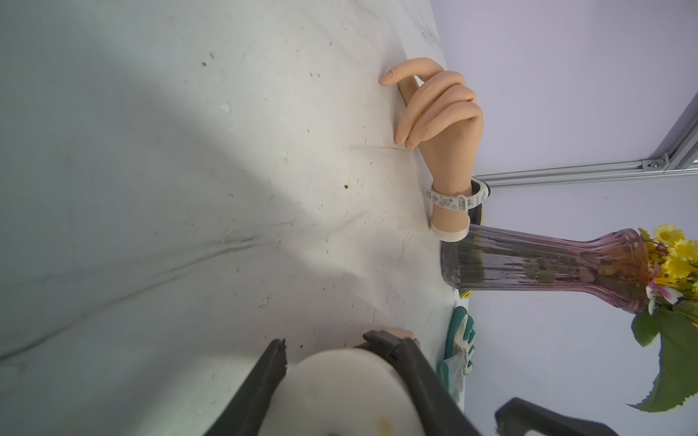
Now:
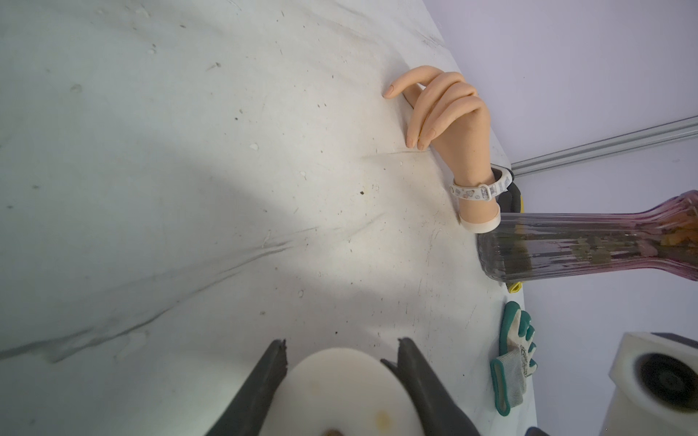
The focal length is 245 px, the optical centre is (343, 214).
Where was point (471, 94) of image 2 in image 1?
[470, 100]
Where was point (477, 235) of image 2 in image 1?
[442, 243]
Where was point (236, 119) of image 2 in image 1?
[204, 64]
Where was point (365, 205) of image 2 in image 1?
[348, 201]
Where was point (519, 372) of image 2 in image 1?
[460, 373]
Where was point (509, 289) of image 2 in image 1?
[461, 295]
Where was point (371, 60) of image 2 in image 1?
[372, 38]
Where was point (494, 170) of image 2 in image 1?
[473, 182]
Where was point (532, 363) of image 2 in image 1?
[469, 364]
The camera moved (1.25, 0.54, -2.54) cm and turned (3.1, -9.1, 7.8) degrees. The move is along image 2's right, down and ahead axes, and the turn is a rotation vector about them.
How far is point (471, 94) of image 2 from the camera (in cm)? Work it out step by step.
Same point in image 1: (470, 100)
Lens distortion: small
Corrected for the turn = (470, 100) rotated by (-3.1, 9.1, -7.8) degrees = (502, 86)
Shift in x = 502 − 471 = 31 px
Pixels from centre = 502 − 343 = 159 px
Depth = (focal length × move right − pixels from centre × move ahead) / shift = (245 × 1.25 − 159 × (-2.54)) / 31 = (306.25 − (-403.86)) / 31 = 710.11 / 31 = 22.9 cm
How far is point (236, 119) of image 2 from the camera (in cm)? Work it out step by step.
Same point in image 1: (204, 64)
Lens distortion: small, but non-square pixels can throw off triangulation
Estimated depth ≈ 13.2 cm
